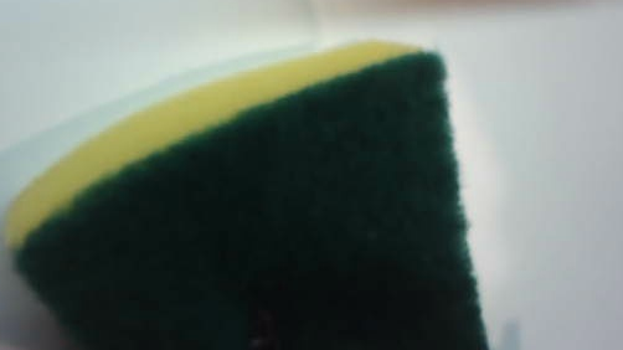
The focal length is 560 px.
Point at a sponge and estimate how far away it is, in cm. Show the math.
Location: (284, 192)
Endpoints: (39, 295), (463, 219)
Size in pixels = √((463 − 39)² + (295 − 219)²) = 431 px
True size ≈ 6.0 cm
Depth = focal length × true size ÷ size in pixels = 560 × 6.0 ÷ 431 = 7.8 cm
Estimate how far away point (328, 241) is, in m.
0.07
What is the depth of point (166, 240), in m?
0.07
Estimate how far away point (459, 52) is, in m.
0.14
